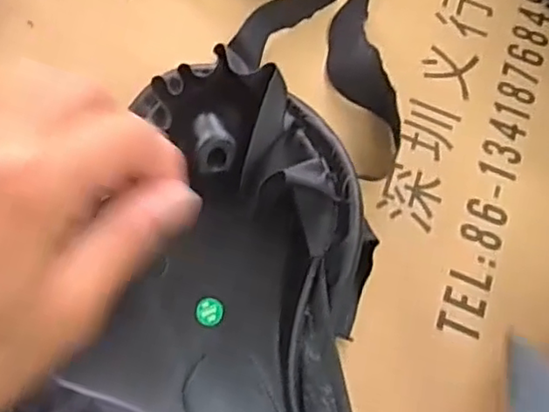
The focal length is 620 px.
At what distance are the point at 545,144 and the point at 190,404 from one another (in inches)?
8.65

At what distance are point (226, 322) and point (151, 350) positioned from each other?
0.101 feet

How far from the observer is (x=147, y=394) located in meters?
0.240

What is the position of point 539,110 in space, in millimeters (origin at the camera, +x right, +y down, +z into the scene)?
(136, -52, 343)

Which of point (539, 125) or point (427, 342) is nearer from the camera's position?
point (427, 342)

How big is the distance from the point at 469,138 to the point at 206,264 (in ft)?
0.523

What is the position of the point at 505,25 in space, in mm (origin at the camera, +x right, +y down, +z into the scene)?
(126, -100, 351)

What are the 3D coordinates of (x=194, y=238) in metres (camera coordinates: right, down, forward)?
(-0.033, 0.012, 0.250)

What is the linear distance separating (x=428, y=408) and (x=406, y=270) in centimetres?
5.8

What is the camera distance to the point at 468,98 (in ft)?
1.110

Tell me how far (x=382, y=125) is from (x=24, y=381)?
0.713 feet

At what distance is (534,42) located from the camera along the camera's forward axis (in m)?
0.353

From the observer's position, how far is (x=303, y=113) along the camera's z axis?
0.266 meters

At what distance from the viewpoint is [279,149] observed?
26.0cm

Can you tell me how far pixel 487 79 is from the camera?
0.342 meters

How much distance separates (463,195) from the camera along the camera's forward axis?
12.82 inches

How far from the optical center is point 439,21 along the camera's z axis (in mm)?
346

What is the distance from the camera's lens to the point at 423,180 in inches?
12.75

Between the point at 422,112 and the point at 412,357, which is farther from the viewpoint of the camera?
the point at 422,112
